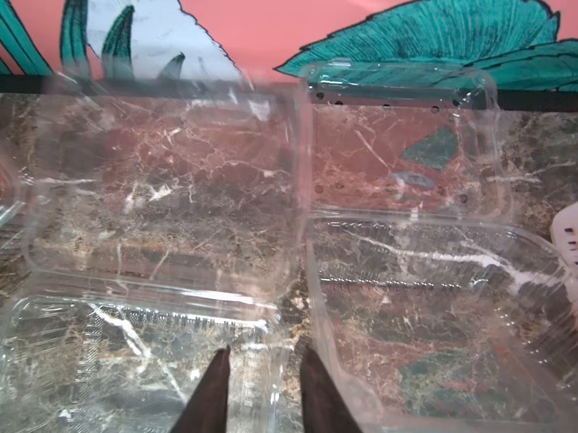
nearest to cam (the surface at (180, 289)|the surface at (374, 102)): The surface at (180, 289).
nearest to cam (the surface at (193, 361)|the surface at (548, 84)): The surface at (193, 361).
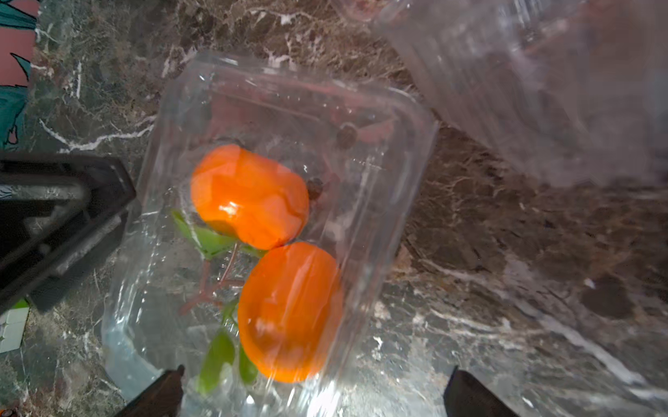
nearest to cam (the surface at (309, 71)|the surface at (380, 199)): The surface at (380, 199).
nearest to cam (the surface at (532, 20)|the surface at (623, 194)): The surface at (623, 194).
